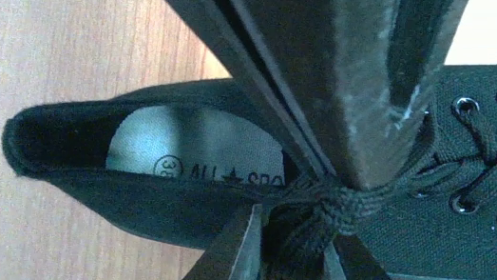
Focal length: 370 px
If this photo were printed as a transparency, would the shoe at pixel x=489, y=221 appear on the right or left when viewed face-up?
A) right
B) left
A
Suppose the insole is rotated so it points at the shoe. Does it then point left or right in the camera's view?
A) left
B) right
B
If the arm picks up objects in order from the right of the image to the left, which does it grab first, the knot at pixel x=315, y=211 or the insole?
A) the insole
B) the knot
B
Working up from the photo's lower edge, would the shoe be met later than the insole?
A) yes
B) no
B
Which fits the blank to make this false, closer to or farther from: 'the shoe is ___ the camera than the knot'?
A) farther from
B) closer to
B
